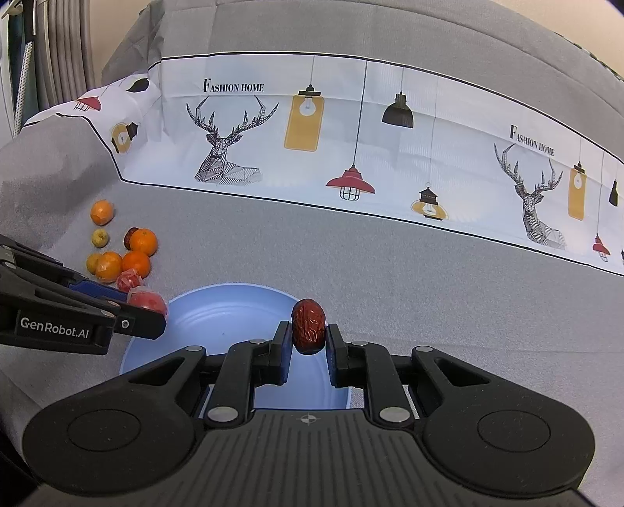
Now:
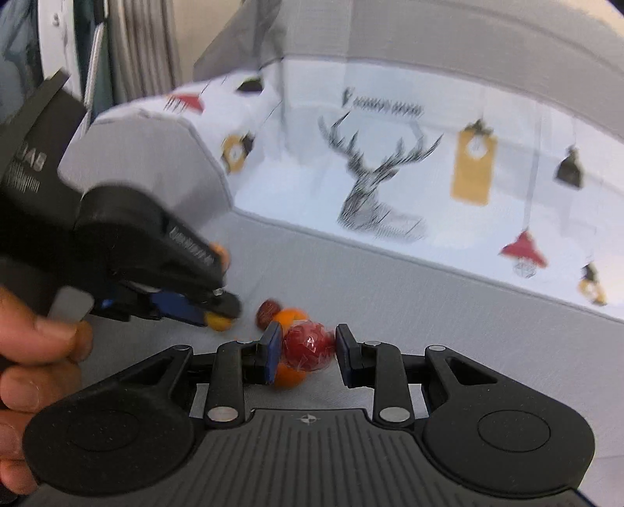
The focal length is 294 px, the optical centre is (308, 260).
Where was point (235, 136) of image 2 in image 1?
[121, 125]
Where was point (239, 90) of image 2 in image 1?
[130, 89]
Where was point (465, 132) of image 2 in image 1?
[298, 98]
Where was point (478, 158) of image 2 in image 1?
[309, 115]
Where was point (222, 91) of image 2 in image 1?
[117, 92]
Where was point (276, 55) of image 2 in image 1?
[158, 59]
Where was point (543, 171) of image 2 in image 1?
[368, 117]
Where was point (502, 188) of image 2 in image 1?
[329, 136]
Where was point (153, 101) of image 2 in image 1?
[67, 104]
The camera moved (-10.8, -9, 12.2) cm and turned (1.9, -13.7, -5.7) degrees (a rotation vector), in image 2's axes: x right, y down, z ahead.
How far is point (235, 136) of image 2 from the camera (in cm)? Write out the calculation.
Same point in image 1: (121, 125)
Lens distortion: too large to triangulate
Estimated depth ≈ 38.3 cm
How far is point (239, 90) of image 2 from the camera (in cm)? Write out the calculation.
Same point in image 1: (130, 89)
Lens distortion: too large to triangulate
Estimated depth ≈ 44.4 cm
